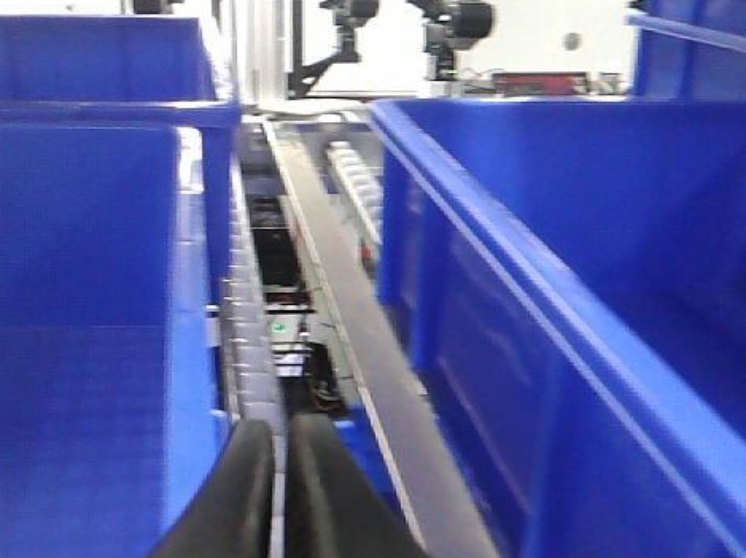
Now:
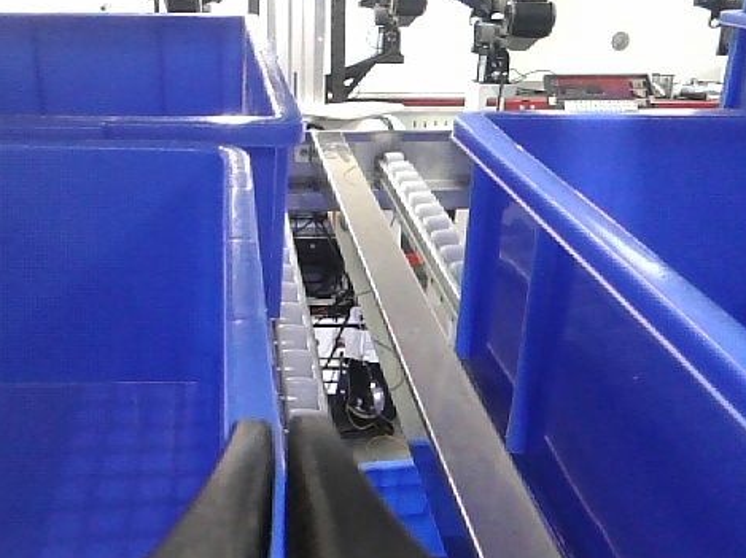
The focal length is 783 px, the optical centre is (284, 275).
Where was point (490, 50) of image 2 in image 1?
[439, 49]
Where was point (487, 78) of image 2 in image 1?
[437, 76]
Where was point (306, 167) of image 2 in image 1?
[261, 155]
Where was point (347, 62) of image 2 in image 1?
[306, 61]
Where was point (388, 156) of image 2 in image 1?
[335, 144]
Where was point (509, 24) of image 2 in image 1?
[454, 25]
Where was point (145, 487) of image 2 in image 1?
[113, 403]
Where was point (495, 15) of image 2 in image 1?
[442, 16]
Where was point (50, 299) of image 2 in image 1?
[31, 256]
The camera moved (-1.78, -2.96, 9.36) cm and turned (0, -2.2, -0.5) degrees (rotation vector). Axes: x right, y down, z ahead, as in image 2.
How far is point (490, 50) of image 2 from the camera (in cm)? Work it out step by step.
Match in image 1: (439, 49)
Lens distortion: small
With the camera's turn undone = (439, 49) rotated by (0, 2.2, 0.5) degrees = (472, 49)
Shift in x = 472 - 490 = -18 px
Pixels from centre = 472 - 284 = 188 px
Depth = (focal length * move right - pixels from centre * move ahead) / shift = (783 * (-1.78) - 188 * 9.36) / (-18) = (-1393.74 - 1759.68) / (-18) = -3153.42 / (-18) = 175.2 cm
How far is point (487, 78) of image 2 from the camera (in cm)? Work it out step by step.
Match in image 1: (437, 76)
Lens distortion: small
With the camera's turn undone = (437, 76) rotated by (0, 2.2, 0.5) degrees = (470, 76)
Shift in x = 470 - 487 = -17 px
Pixels from centre = 470 - 284 = 186 px
Depth = (focal length * move right - pixels from centre * move ahead) / shift = (783 * (-1.78) - 186 * 9.36) / (-17) = (-1393.74 - 1740.96) / (-17) = -3134.7 / (-17) = 184.4 cm
